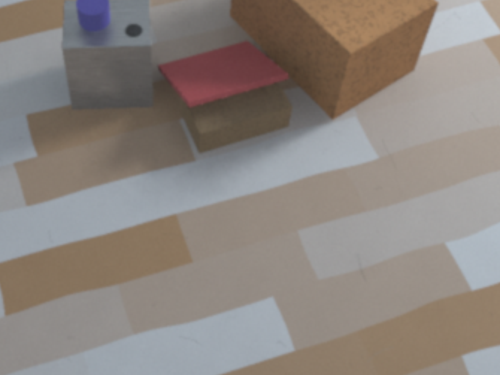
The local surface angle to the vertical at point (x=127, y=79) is 0°.
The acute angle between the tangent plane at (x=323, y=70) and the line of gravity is 0°.
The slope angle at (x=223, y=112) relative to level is 0°.
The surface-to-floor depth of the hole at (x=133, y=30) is 12 millimeters.
